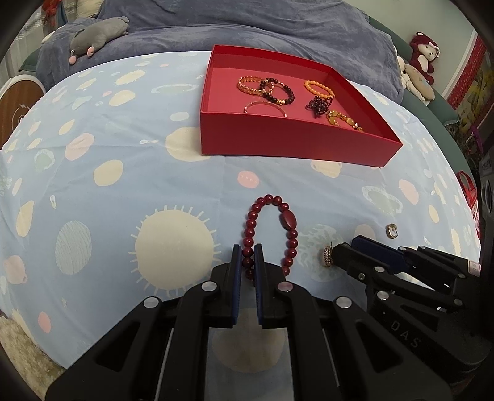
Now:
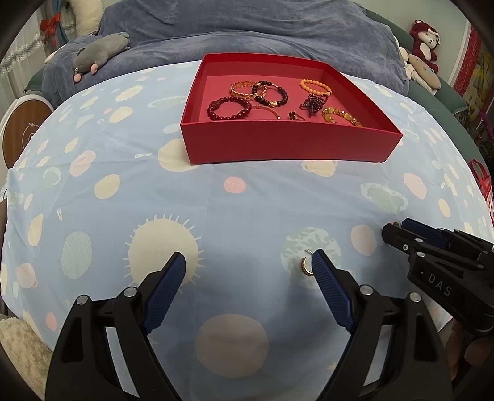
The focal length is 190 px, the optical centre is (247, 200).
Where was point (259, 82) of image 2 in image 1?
[267, 79]
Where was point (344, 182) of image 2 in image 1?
[348, 183]
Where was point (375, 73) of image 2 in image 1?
[372, 80]
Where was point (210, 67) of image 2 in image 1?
[217, 58]
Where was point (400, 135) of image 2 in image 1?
[400, 144]
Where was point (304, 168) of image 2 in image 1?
[313, 167]
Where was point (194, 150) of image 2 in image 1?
[209, 140]
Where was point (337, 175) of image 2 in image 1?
[341, 176]
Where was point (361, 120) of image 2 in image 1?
[362, 125]
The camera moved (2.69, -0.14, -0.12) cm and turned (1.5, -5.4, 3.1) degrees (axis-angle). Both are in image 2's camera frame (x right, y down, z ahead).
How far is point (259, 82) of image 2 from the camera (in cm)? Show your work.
Same point in image 1: (267, 79)
Lens distortion: too large to triangulate
Estimated depth ≈ 26.2 cm
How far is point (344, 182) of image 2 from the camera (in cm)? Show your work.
Same point in image 1: (348, 183)
Lens distortion: too large to triangulate
Estimated depth ≈ 17.8 cm
